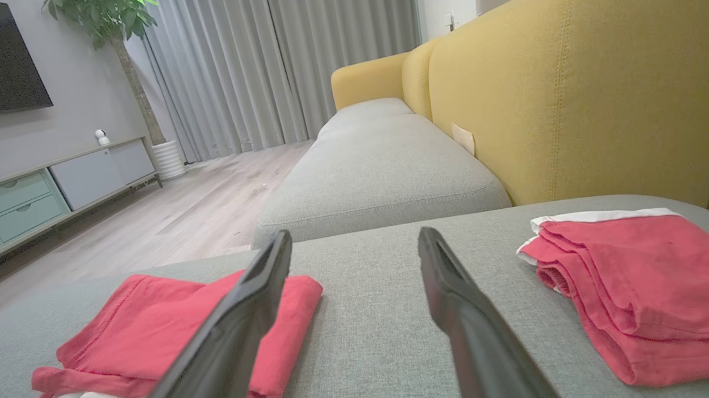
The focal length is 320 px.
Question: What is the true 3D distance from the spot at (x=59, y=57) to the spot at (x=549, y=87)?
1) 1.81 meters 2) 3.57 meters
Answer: 2

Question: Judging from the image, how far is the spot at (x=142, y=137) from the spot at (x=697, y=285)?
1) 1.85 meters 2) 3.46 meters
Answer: 2

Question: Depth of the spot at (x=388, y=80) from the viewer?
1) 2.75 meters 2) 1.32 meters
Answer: 1

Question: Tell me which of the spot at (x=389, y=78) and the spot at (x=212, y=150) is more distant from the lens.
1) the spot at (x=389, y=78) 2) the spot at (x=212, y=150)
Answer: 2

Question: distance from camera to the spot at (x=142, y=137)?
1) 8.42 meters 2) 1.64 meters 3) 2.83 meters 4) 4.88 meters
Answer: 3

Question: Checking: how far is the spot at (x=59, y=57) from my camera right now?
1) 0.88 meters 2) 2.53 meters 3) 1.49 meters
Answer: 2

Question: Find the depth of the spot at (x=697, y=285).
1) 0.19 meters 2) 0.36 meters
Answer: 1

